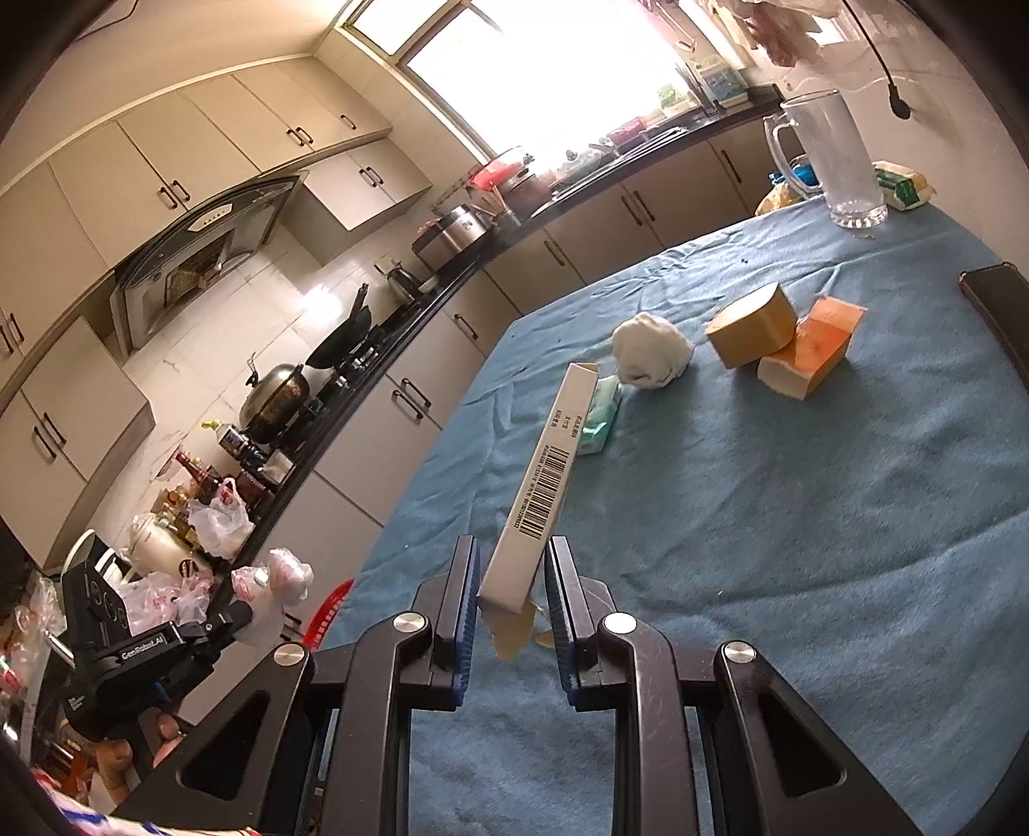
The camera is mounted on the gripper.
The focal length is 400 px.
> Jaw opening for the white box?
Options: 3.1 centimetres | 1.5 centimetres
1.5 centimetres
